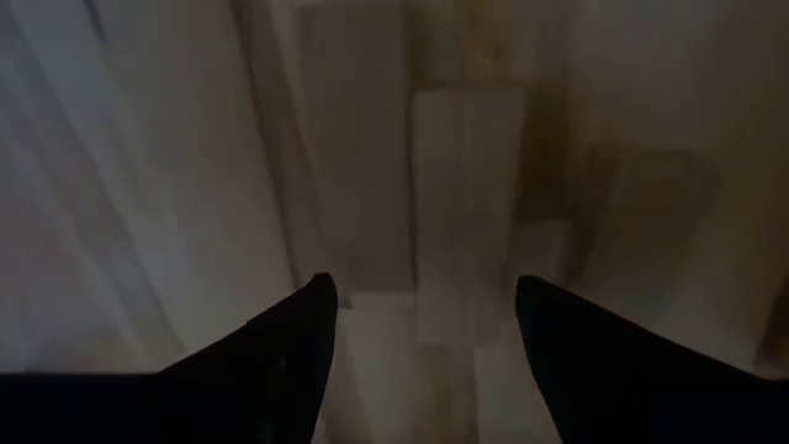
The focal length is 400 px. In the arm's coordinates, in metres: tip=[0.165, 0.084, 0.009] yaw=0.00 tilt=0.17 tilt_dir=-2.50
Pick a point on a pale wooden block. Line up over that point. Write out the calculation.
Pale wooden block: pixel (466, 211)
Going straight down, the gripper lands at: (437, 261)
Error right in the picture ≈ 0.007 m
Error up in the picture ≈ 0.019 m
Picture right, in the arm's axes = (cos(yaw), sin(yaw)) = (cos(0.00), sin(0.00)) = (1.000, 0.000)
Picture up, in the arm's axes = (-sin(yaw), cos(yaw)) = (0.000, 1.000)
Move = error right · picture right + error up · picture up = 0.007 · (1.000, 0.000) + 0.019 · (0.000, 1.000) = (0.007, 0.019) m
New position = tip + move = (0.165, 0.084) + (0.007, 0.019) = (0.172, 0.103) m
Length of the move = √(0.007² + 0.019²) = 0.02025 m
Lined up already (within 0.02 m)? 0.02025 ≥ 0.02, so no
